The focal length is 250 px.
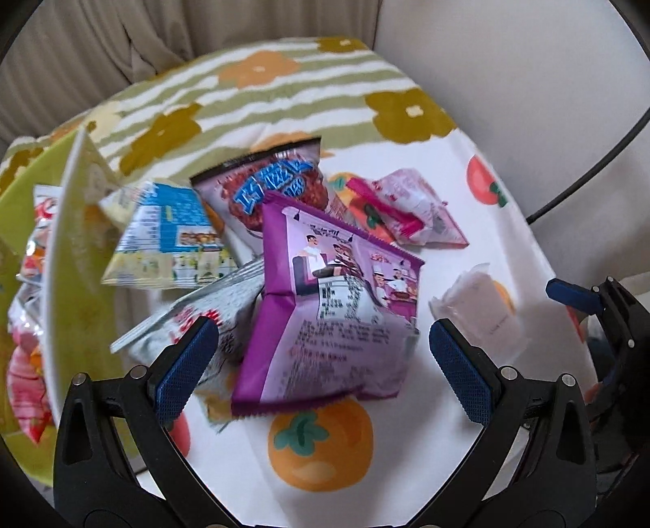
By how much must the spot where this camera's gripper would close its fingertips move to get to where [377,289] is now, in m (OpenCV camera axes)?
(0.034, -0.009, 0.029)

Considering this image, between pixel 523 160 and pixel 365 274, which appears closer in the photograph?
pixel 365 274

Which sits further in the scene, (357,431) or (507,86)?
(507,86)

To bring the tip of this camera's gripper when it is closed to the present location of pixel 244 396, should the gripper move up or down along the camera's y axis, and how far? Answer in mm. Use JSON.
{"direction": "down", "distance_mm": 37}

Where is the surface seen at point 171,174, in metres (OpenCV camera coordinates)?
(-0.341, -0.166, 0.464)

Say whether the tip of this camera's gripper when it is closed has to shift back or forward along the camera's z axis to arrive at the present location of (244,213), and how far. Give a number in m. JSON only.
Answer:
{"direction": "forward", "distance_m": 0.042}

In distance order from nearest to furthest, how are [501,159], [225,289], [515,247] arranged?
[225,289] → [515,247] → [501,159]

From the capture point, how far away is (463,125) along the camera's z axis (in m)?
0.702

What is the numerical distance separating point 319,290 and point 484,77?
2.762ft

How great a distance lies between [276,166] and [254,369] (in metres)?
0.141

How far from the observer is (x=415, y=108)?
584mm

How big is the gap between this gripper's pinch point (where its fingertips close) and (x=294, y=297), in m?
0.021

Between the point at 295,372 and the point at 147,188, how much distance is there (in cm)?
16.1

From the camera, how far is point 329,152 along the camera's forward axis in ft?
1.672

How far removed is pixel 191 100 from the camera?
58.7 cm

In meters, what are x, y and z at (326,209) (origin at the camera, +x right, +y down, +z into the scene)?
(0.001, -0.029, 0.182)

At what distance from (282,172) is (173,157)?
1.581ft

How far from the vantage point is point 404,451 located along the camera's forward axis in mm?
151

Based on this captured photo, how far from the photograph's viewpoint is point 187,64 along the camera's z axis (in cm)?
66.9

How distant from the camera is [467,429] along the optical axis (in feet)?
0.513

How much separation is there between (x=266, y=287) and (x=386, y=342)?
0.245ft

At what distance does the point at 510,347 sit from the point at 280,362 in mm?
192

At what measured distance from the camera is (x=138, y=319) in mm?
182

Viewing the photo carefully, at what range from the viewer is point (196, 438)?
0.477 feet

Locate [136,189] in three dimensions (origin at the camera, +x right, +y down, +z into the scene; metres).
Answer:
(-0.146, -0.047, 0.150)

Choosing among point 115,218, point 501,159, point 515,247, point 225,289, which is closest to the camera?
point 225,289

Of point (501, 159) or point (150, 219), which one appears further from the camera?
point (501, 159)
